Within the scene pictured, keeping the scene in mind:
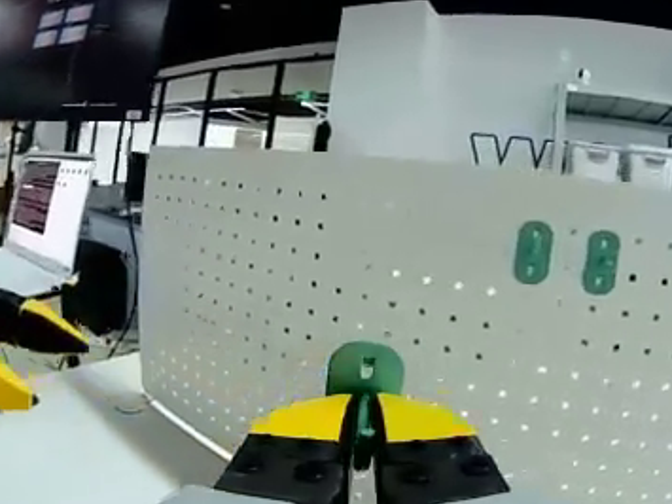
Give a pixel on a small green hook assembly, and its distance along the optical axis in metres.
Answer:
(364,370), 0.128 metres

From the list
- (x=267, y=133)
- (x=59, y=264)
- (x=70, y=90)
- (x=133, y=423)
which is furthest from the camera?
(x=267, y=133)

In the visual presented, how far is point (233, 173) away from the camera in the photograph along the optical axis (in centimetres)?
40.2

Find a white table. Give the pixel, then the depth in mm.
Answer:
(67, 472), 330 mm

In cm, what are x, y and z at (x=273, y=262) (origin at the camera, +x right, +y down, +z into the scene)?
(-6.0, 1.0, 38.1)

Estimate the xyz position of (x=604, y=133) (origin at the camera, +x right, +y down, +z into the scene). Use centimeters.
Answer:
(175.5, -73.0, 210.0)

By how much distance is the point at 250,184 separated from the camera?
0.390 m

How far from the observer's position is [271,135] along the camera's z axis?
4065mm

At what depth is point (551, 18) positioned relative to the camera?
2.195 meters

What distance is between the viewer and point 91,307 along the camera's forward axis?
2.294 meters

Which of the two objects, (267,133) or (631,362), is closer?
(631,362)

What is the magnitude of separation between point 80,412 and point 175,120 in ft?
17.046

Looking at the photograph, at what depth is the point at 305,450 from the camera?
3.08 inches

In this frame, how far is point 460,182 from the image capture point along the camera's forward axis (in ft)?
0.932

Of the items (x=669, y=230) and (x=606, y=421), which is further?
(x=606, y=421)

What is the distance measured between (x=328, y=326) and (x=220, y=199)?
0.179 m

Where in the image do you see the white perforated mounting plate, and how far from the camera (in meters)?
[370,292], 0.329 meters

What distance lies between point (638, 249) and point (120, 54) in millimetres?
746

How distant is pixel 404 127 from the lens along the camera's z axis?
2682mm

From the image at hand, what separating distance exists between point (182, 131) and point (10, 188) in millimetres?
2453
